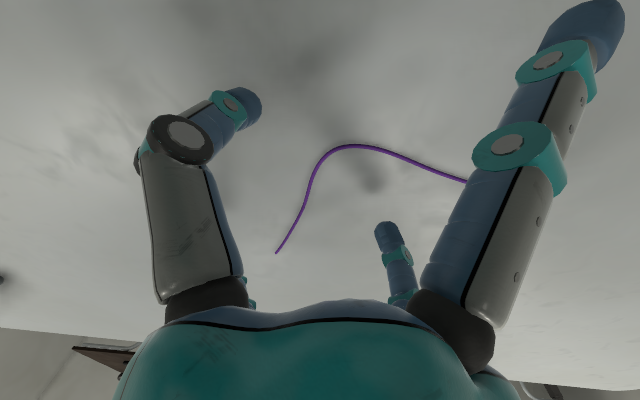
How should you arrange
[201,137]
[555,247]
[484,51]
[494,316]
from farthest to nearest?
[555,247]
[484,51]
[201,137]
[494,316]

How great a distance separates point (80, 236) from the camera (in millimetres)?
224

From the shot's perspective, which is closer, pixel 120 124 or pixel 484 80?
pixel 484 80

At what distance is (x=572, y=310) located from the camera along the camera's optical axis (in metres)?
0.260

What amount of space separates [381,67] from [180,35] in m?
0.098

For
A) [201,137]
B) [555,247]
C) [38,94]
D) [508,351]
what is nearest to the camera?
[201,137]

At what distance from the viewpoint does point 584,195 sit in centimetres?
15.4

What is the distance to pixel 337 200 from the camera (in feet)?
0.562

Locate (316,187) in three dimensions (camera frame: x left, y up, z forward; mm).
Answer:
(3, 9, 164)

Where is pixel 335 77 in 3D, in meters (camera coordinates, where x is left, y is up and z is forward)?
(-0.008, 0.063, 0.116)

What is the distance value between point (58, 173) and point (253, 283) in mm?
192

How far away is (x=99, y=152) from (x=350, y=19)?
0.593 ft

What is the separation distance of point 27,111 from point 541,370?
73.9 cm

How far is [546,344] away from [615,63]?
1.325ft

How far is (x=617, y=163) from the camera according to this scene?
138 millimetres

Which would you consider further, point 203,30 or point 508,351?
point 508,351

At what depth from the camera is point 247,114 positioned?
8.9 cm

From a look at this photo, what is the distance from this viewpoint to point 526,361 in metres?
0.385

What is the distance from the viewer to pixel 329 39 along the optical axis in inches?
4.16

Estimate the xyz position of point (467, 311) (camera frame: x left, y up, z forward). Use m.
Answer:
(-0.027, -0.020, 0.041)

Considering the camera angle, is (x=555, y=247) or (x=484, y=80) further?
(x=555, y=247)

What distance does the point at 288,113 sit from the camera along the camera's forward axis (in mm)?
130

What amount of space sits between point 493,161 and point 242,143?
0.431ft
